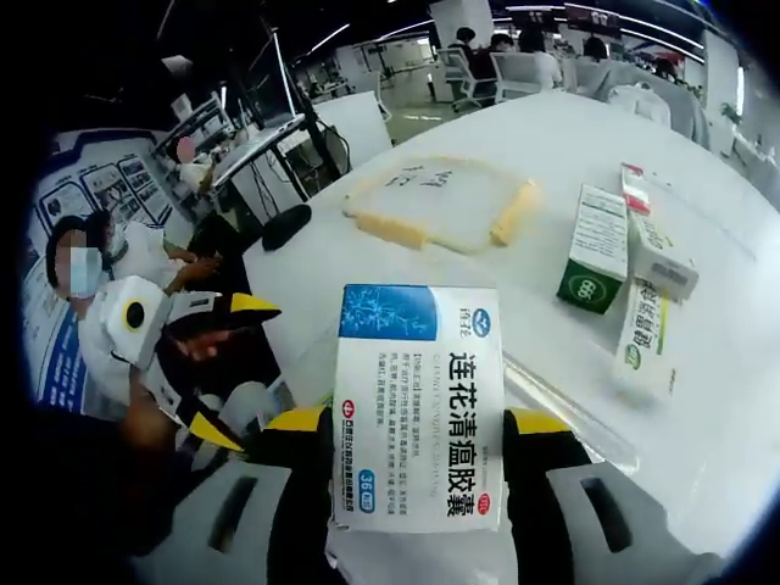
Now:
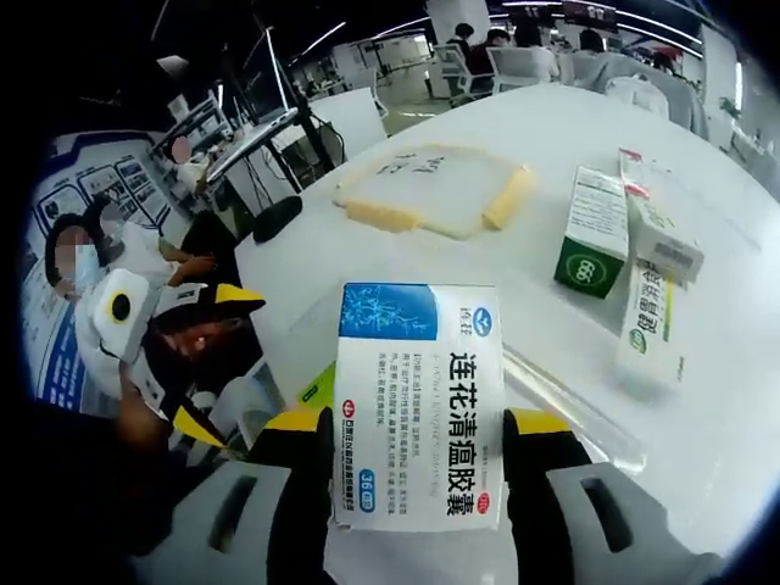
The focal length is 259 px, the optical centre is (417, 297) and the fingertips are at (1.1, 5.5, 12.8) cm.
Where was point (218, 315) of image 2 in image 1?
[231, 322]
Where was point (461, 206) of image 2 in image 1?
[468, 221]
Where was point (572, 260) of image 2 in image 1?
[574, 280]
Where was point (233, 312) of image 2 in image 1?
[246, 321]
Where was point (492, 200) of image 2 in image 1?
[499, 215]
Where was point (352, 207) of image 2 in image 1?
[362, 219]
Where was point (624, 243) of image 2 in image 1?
[623, 264]
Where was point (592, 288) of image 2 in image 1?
[593, 304]
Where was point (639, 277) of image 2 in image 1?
[636, 294]
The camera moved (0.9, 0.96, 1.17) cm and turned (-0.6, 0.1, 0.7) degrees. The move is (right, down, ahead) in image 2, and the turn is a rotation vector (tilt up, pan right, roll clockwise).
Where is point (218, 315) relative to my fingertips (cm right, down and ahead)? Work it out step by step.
In image 1: (231, 322)
Lens distortion: too large to triangulate
Estimated depth: about 17.3 cm
Right of the camera: about -17.0 cm
Down from the camera: about 1.5 cm
Offset = (right, down, depth) - fingertips = (-17.0, 1.5, 17.3) - (1.1, 5.5, 12.8) = (-18.1, -4.0, 4.5) cm
Between the fingers? no
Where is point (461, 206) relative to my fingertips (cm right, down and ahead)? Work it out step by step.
In image 1: (468, 221)
Lens distortion: too large to triangulate
Estimated depth: about 25.3 cm
Right of the camera: about 4.6 cm
Down from the camera: about -9.3 cm
Offset = (right, down, depth) - fingertips = (4.6, -9.3, 25.3) - (1.1, 5.5, 12.8) = (3.5, -14.8, 12.5) cm
Between the fingers? no
